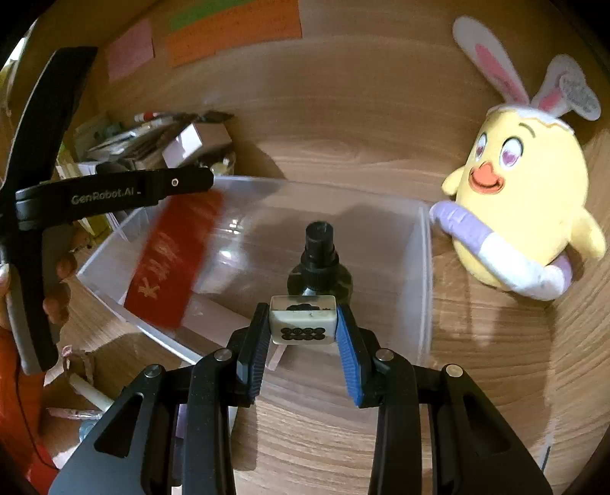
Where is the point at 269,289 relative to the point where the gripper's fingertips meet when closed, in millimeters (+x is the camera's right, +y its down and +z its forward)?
(-29, -3, 82)

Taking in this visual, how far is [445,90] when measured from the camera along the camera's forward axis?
177 mm

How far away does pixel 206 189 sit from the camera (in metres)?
0.163

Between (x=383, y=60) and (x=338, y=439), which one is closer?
(x=338, y=439)

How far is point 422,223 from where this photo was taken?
15.1cm

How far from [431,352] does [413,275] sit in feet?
0.226

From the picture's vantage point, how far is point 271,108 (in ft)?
0.858

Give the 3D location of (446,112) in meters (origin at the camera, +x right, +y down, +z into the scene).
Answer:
(0.167, -0.162, 0.195)

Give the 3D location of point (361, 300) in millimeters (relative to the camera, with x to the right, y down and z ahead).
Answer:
(53, 41, 197)

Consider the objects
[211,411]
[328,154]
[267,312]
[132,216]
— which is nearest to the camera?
[211,411]

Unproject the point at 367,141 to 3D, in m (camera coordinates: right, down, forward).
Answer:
(0.083, -0.138, 0.260)

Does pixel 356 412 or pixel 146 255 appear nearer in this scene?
pixel 356 412

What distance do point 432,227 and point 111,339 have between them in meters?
0.387

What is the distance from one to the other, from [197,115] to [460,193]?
1.098 ft

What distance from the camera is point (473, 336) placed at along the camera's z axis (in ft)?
0.508

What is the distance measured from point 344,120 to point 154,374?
294mm

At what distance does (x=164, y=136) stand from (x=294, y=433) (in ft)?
1.100

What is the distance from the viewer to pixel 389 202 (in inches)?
6.92

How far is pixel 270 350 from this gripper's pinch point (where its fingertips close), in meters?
0.058

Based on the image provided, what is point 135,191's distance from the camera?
0.093 m

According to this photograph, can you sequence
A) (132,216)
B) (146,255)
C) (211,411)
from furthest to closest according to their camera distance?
1. (132,216)
2. (146,255)
3. (211,411)

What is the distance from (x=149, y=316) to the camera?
156mm

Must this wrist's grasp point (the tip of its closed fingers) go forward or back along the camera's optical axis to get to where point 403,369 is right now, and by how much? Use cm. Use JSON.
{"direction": "back", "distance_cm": 6.2}

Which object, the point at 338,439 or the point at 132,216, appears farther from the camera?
the point at 132,216

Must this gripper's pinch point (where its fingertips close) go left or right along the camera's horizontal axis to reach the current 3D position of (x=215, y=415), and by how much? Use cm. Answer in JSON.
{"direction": "left", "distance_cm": 2.3}

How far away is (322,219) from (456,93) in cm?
21.7

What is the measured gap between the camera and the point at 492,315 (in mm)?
164
